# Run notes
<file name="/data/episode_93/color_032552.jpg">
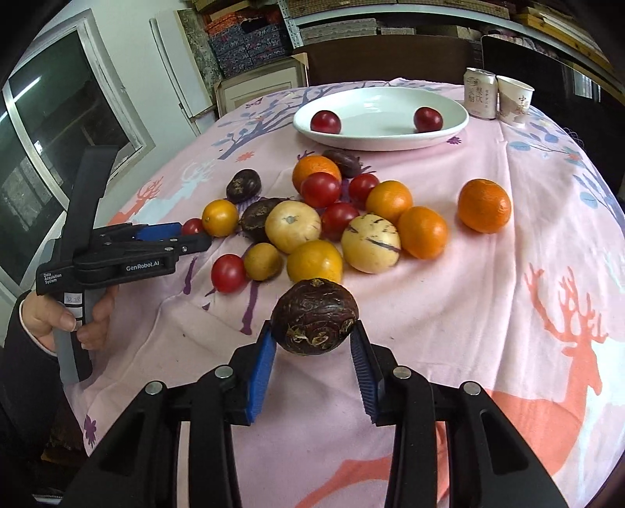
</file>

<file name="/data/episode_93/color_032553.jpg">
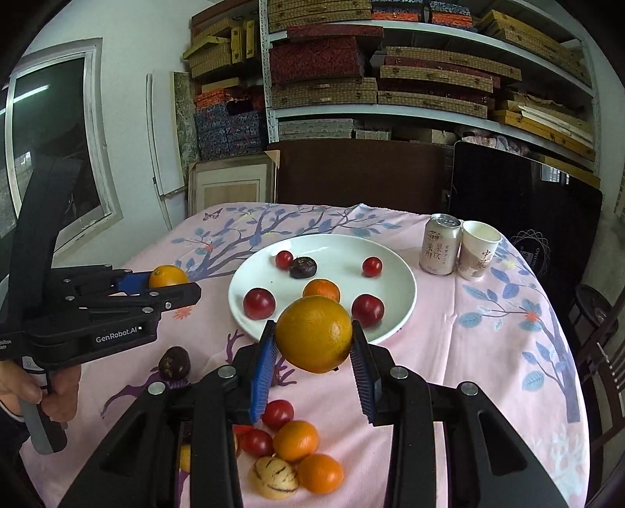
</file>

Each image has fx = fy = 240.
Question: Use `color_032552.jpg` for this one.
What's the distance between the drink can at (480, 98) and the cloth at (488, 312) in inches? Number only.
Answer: 14.7

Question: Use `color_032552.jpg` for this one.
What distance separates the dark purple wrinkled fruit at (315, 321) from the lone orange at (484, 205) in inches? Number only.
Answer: 5.7

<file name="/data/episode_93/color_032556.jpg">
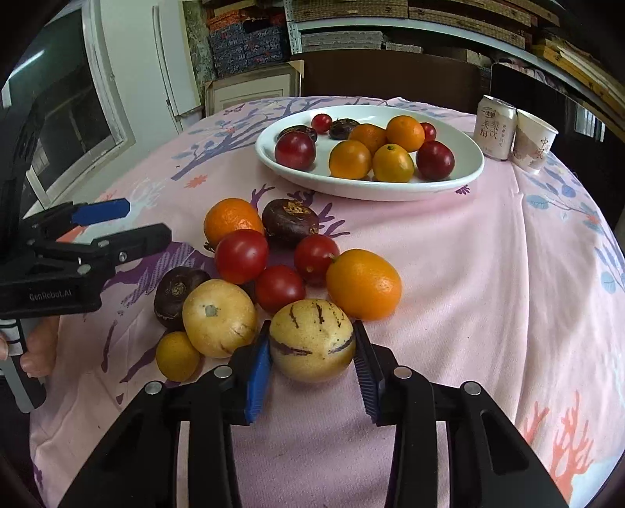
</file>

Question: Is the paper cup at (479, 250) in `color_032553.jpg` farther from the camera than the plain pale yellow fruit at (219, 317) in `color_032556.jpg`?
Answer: yes

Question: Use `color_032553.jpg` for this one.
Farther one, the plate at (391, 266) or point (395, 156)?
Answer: point (395, 156)

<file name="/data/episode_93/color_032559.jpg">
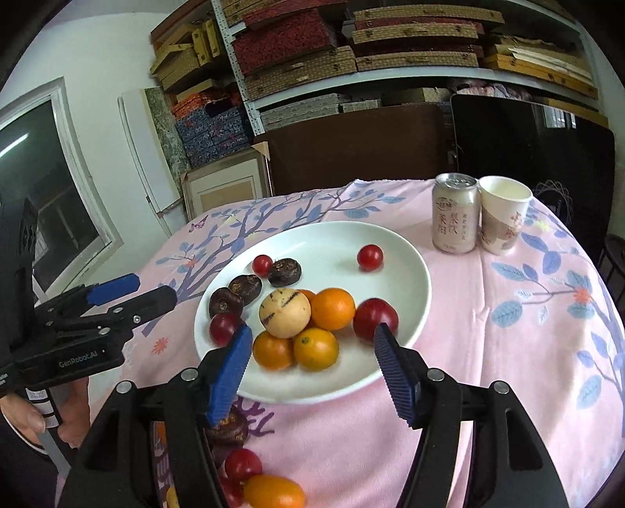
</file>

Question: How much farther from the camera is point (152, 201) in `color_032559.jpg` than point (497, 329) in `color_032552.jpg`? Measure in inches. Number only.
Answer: 41.6

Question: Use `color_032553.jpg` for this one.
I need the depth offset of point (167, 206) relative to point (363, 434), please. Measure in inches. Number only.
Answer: 44.0

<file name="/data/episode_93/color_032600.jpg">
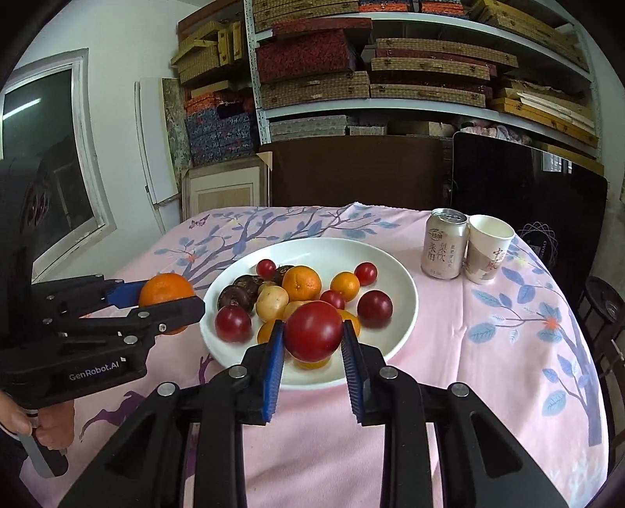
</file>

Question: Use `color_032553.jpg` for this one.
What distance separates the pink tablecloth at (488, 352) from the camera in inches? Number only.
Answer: 8.7

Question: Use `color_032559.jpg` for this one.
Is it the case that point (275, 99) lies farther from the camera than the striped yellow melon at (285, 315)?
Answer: yes

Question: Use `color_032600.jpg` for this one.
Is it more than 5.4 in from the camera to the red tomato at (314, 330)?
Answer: no

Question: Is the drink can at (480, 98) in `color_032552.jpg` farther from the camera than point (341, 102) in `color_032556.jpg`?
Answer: no

